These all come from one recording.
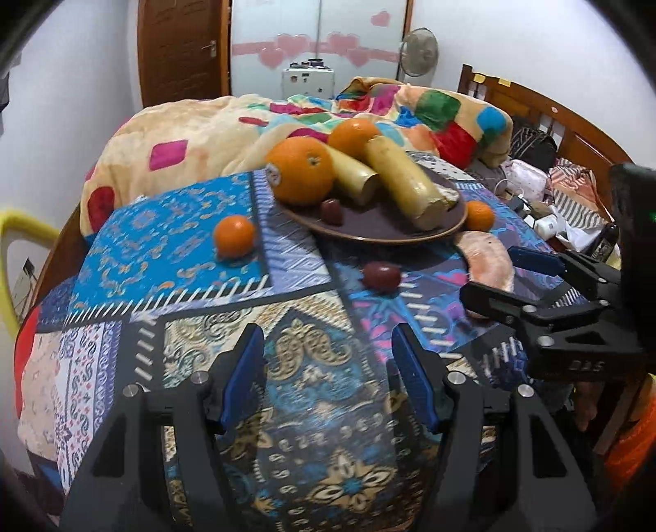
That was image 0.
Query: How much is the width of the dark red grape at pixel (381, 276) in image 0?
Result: 2.6 cm
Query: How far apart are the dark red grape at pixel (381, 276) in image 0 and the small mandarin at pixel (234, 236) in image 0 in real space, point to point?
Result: 10.7 cm
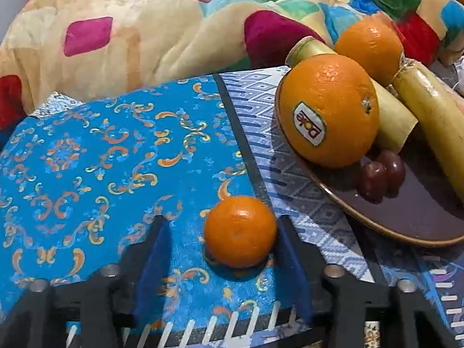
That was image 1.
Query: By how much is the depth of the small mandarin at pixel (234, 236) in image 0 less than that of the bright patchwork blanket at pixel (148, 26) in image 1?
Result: 19.5 cm
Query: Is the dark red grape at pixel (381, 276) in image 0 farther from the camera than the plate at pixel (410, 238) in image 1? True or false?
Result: true
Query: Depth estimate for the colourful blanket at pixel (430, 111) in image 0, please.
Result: 63.3 cm
